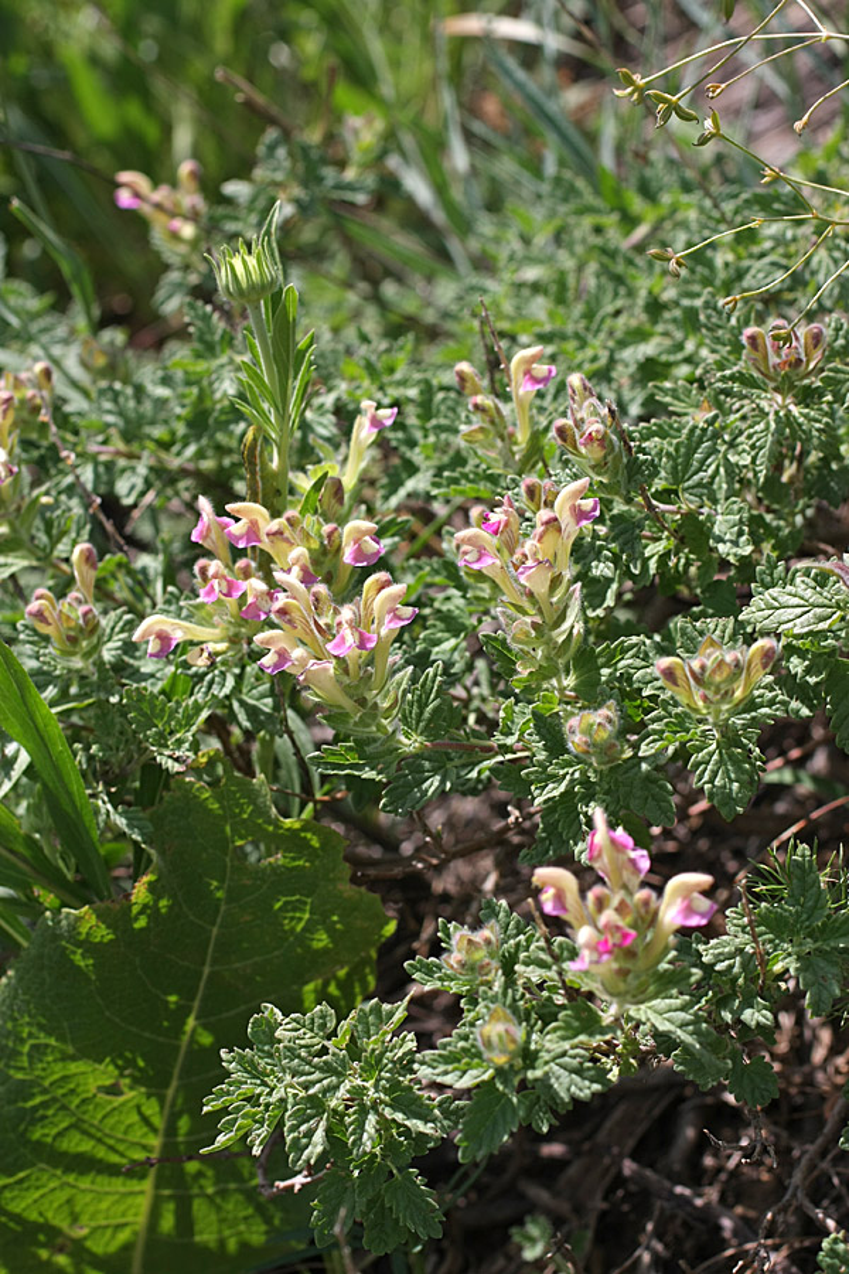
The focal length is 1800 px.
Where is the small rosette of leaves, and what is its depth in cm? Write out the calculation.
Position in the image: (341, 1117)
Opposite edges: (265, 1007), (426, 1236)
Size in the image = √((426 − 265)² + (1236 − 1007)²) = 280 px
Physical size ≈ 6.7 cm
Distance = focal length × physical size / size in the image = 1800 × 6.7 / 280 = 43.1 cm
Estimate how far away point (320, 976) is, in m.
0.490
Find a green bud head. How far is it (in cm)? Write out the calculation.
Position in the image: (249, 266)
Opposite edges: (228, 299), (279, 205)
Size in the image = √((279 − 228)² + (299 − 205)²) = 107 px
Physical size ≈ 2.7 cm
Distance = focal length × physical size / size in the image = 1800 × 2.7 / 107 = 45.4 cm
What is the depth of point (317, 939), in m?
0.490
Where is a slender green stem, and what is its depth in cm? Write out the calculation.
Position in the image: (276, 401)
Opposite edges: (258, 303), (285, 511)
Size in the image = √((285 − 258)² + (511 − 303)²) = 210 px
Physical size ≈ 5.5 cm
Distance = focal length × physical size / size in the image = 1800 × 5.5 / 210 = 47.1 cm
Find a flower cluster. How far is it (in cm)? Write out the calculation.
Position in the image: (289, 602)
Opposite edges: (195, 574), (394, 633)
Size in the image = √((394 − 195)² + (633 − 574)²) = 208 px
Physical size ≈ 5.2 cm
Distance = focal length × physical size / size in the image = 1800 × 5.2 / 208 = 45.0 cm
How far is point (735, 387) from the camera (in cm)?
48.0
